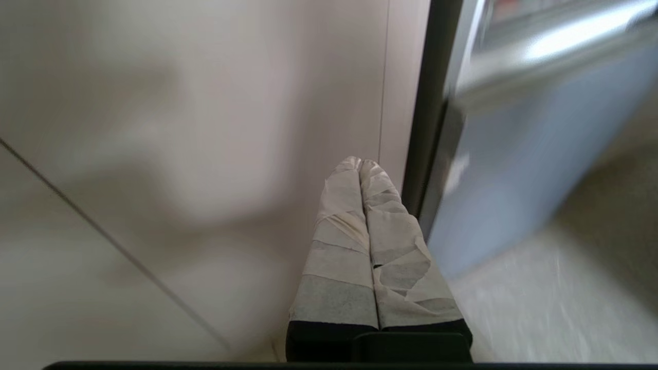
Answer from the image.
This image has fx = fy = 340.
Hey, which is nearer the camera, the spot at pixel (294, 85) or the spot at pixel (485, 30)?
The spot at pixel (294, 85)

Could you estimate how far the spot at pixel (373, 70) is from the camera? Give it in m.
0.461 metres

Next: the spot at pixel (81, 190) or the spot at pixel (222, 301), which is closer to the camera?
The spot at pixel (81, 190)

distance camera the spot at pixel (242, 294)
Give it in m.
0.705 metres

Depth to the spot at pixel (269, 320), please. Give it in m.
0.865 metres

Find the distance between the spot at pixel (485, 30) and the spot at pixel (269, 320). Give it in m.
0.788 metres

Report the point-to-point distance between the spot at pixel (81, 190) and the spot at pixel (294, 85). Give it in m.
0.269 metres

